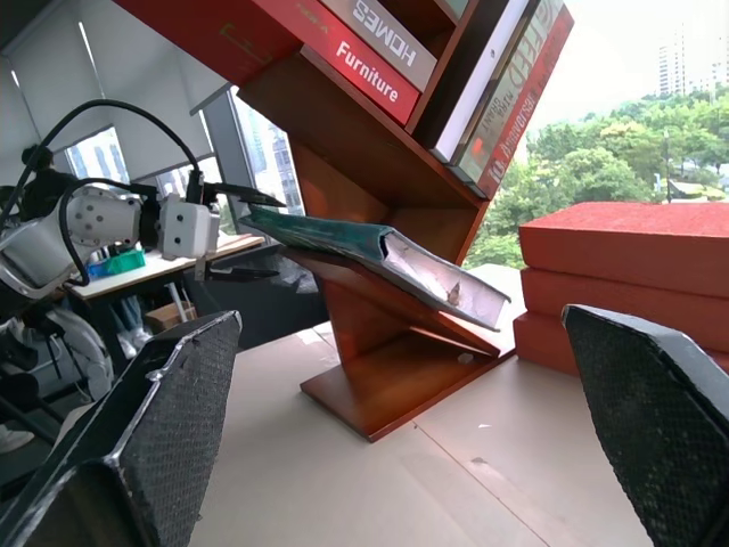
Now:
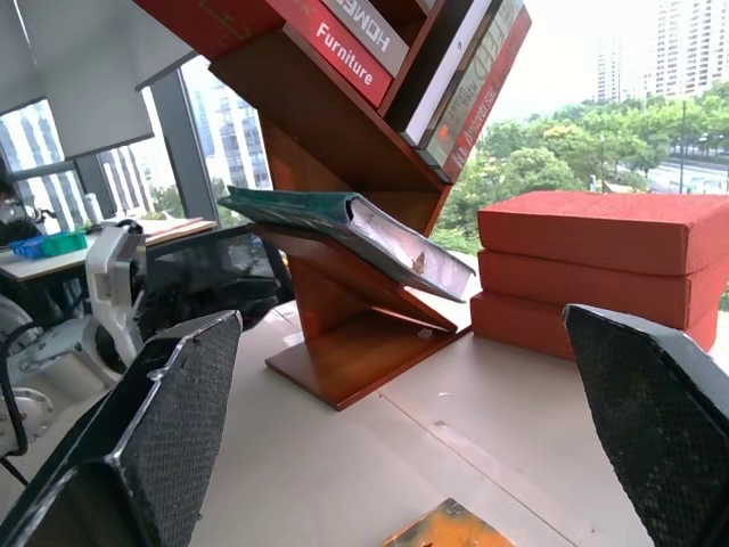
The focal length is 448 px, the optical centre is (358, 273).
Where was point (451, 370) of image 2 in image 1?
[492, 399]
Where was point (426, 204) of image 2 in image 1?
[463, 222]
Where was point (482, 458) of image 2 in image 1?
[522, 504]
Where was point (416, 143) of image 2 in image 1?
[447, 159]
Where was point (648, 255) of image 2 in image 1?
[715, 275]
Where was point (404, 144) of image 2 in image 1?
[435, 161]
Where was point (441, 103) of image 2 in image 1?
[474, 115]
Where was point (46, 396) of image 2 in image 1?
hidden
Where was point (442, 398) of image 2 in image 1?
[482, 431]
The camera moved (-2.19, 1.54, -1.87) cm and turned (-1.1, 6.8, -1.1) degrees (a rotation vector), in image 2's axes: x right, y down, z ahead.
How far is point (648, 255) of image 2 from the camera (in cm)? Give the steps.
In image 1: (715, 275)
Lens distortion: too large to triangulate
Depth by eye ≈ 37.8 cm
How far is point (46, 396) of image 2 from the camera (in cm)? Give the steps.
In image 1: hidden, so can't triangulate
Depth by eye ≈ 34.8 cm
